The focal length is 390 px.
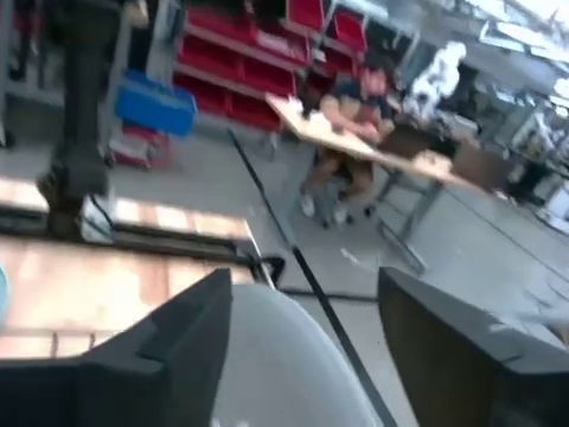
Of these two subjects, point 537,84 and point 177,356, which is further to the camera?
point 537,84

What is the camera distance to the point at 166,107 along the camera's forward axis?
7.917 ft

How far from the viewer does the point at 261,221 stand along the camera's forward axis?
2713mm

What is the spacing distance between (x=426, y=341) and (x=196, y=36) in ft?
11.833

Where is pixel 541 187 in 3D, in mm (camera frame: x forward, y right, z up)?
(4892, 3188, 319)

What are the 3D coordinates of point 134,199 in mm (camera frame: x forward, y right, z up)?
(2288, -913, 84)

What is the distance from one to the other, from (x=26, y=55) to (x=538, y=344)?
2.883m

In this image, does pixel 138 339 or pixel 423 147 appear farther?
pixel 423 147

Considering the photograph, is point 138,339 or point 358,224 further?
point 358,224

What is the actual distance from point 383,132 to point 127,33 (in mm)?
1696

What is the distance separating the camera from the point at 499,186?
2598mm

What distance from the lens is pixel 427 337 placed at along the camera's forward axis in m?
0.079

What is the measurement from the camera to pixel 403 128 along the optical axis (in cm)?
239.9

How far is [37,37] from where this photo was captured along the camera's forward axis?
2395mm

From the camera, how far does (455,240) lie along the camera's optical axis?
3675 millimetres

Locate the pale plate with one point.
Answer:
(277, 357)

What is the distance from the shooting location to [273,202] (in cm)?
303.3

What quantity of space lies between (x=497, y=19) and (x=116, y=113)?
4.665 meters
